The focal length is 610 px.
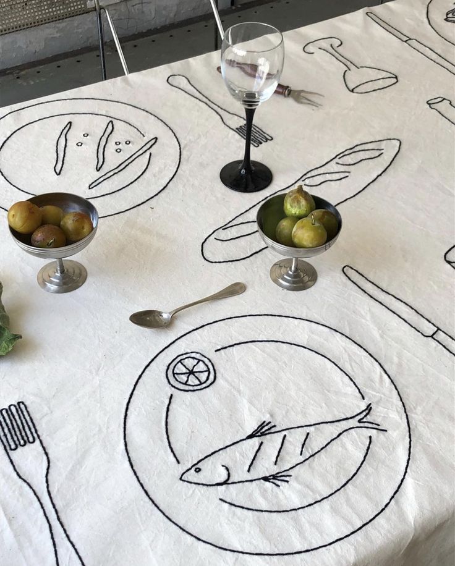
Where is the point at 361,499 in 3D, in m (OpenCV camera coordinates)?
(0.15, 0.25, 0.70)

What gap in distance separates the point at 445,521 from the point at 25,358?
0.57 m

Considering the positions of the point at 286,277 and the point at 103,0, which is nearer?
the point at 286,277

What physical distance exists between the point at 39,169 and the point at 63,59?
1634mm

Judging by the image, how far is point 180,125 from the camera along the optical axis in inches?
48.1

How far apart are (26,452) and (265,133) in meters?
0.77

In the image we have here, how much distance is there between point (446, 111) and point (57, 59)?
1.79 m

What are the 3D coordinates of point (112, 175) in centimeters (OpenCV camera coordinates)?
(-21, -20, 111)

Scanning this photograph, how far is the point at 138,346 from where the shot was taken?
842mm

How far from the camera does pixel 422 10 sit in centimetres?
159

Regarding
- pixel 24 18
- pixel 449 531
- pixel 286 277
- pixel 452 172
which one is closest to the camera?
pixel 449 531

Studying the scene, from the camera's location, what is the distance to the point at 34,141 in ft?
3.81

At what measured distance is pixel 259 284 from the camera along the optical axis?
3.07ft

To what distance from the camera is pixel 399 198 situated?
3.57 ft

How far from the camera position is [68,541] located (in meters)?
0.66

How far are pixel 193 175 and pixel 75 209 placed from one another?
0.27 meters

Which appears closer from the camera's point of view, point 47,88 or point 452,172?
point 452,172

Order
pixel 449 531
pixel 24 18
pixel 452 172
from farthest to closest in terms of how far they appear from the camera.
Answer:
pixel 24 18 > pixel 452 172 > pixel 449 531

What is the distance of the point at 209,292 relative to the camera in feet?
3.01

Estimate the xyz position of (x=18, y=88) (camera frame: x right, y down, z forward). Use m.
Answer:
(-0.81, -0.75, 2.36)

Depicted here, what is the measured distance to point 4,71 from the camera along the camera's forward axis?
8.01 ft

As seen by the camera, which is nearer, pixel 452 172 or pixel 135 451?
pixel 135 451

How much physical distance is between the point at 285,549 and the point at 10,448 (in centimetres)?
34
